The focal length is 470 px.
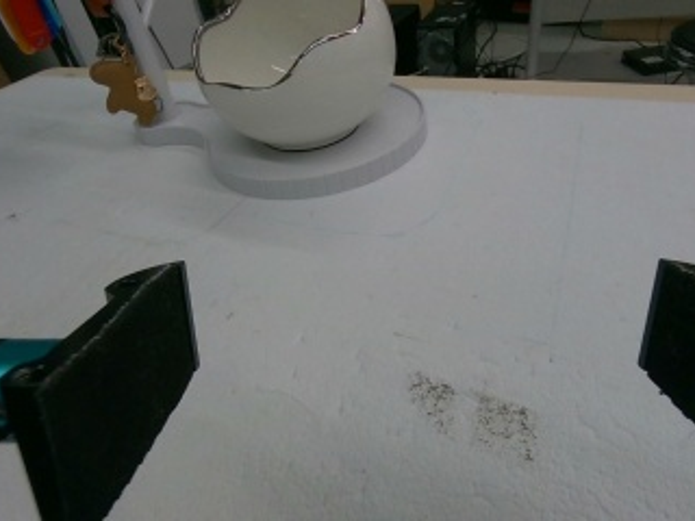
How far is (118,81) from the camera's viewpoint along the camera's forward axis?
14.71 inches

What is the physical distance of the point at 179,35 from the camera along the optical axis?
6.263ft

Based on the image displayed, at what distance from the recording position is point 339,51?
0.27 meters

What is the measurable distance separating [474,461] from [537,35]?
178.0cm

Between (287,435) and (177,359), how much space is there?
108mm

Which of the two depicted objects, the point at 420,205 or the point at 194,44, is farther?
the point at 194,44

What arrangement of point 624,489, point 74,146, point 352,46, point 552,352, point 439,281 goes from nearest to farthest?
1. point 624,489
2. point 552,352
3. point 439,281
4. point 352,46
5. point 74,146

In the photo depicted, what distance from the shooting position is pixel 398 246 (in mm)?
257

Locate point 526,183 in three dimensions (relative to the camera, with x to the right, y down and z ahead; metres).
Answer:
(0.110, -0.047, 0.284)

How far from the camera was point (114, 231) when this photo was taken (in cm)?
31.3

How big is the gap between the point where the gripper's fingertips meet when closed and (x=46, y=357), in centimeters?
7.2

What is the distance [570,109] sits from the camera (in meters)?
0.34

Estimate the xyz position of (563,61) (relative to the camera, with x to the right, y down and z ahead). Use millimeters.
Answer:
(955, -878, 2032)

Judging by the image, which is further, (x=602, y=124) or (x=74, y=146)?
(x=74, y=146)

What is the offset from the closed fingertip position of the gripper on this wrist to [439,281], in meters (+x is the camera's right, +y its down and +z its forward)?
(0.032, 0.004, 0.121)

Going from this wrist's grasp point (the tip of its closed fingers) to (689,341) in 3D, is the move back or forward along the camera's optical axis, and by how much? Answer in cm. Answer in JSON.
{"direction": "back", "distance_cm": 3.6}

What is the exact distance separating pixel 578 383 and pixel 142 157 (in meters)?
0.36

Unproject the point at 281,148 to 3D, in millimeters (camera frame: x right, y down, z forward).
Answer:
(-45, -76, 323)

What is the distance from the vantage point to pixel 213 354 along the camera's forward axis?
0.22 m

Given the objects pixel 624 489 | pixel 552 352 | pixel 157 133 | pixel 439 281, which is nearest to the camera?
pixel 624 489

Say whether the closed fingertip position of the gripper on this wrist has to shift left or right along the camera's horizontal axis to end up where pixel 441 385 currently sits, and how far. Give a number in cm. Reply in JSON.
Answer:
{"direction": "right", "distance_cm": 2.5}

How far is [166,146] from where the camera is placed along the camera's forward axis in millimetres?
400

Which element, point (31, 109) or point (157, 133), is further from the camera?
point (31, 109)

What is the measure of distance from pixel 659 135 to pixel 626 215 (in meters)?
0.10

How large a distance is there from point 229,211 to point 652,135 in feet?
0.93

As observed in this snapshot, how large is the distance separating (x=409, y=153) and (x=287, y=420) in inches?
7.98

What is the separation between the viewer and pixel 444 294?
0.23 m
